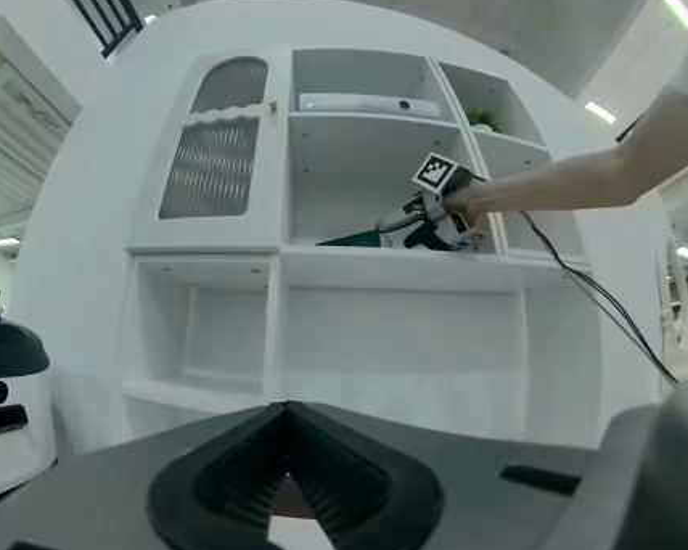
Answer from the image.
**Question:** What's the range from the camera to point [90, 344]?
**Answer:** 17.8 inches

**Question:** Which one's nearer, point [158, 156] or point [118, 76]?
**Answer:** point [158, 156]

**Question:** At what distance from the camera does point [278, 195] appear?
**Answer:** 15.1 inches

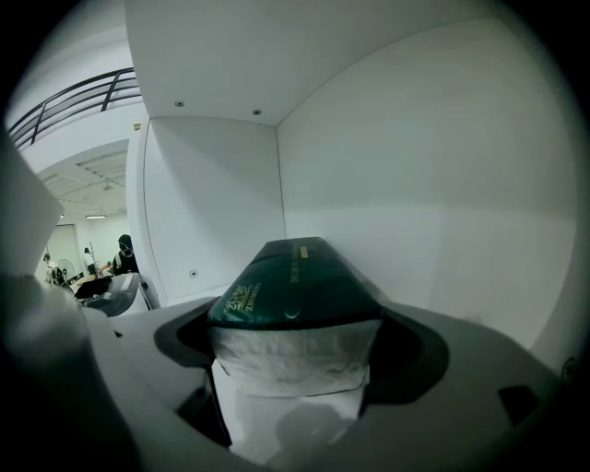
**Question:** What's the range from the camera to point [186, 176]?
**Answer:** 6.8 inches

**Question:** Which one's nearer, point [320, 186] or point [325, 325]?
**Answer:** point [325, 325]

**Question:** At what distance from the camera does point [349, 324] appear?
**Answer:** 2.4 inches

